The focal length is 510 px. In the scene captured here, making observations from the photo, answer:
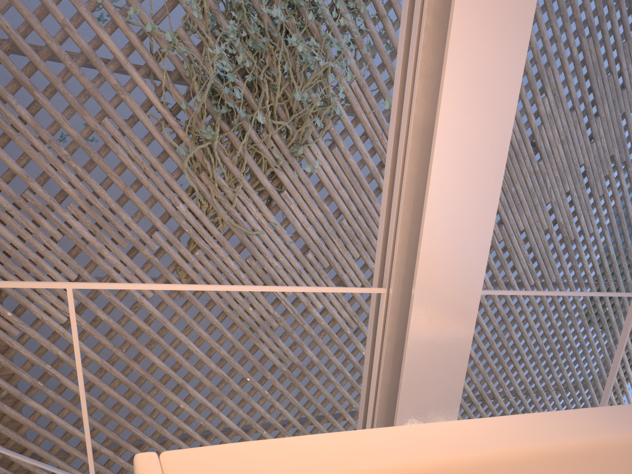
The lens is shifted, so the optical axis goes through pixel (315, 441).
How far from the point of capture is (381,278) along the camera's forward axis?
103 cm

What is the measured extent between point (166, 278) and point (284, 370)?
0.73 meters

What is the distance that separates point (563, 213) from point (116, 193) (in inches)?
110

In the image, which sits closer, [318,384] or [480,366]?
[318,384]

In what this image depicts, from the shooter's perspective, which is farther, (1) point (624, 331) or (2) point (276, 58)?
(2) point (276, 58)

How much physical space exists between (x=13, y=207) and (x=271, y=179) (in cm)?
106

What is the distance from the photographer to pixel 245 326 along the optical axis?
2.44m

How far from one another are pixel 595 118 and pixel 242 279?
2379mm

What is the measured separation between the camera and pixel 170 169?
3282 millimetres

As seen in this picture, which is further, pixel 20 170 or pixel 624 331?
pixel 20 170

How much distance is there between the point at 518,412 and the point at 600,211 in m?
1.39

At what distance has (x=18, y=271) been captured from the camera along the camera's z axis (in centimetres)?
193

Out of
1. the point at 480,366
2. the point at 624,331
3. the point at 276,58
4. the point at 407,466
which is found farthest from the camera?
the point at 480,366

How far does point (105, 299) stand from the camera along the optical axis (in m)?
3.44

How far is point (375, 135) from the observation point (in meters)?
2.39

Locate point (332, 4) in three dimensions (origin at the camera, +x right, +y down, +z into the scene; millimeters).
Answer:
(69, -1843, 2141)

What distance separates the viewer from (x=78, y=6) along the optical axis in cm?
172

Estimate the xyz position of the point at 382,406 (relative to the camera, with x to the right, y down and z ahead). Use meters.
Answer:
(0.14, -0.07, 1.08)

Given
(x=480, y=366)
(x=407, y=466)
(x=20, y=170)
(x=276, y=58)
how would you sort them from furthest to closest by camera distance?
(x=480, y=366), (x=276, y=58), (x=20, y=170), (x=407, y=466)

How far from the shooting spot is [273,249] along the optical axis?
2.36 m

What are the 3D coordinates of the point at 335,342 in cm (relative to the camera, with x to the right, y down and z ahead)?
(10, -53, 272)

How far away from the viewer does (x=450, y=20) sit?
76 cm

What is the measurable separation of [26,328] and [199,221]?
84cm
